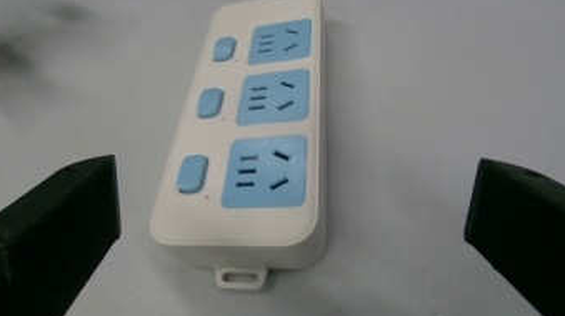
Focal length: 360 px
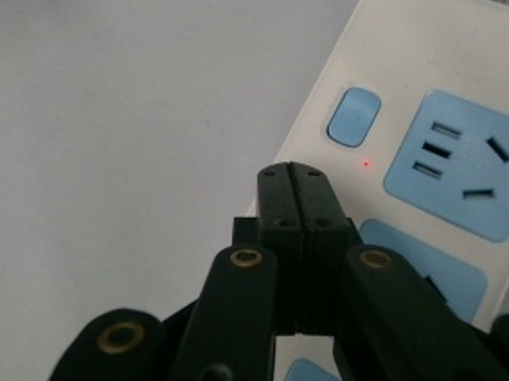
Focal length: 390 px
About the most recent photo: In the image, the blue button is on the right.
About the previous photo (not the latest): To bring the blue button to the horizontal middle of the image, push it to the right.
